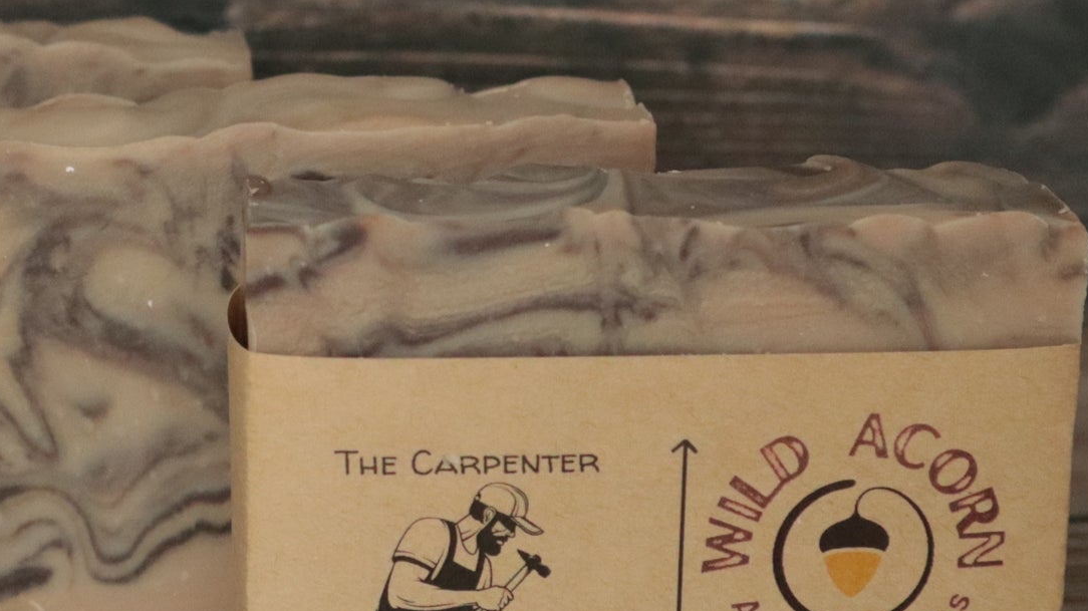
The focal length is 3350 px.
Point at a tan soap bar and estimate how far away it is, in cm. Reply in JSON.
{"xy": [660, 304], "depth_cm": 34.8}
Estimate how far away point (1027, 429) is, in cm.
35.1
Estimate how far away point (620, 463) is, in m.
0.349
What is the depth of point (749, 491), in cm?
35.0
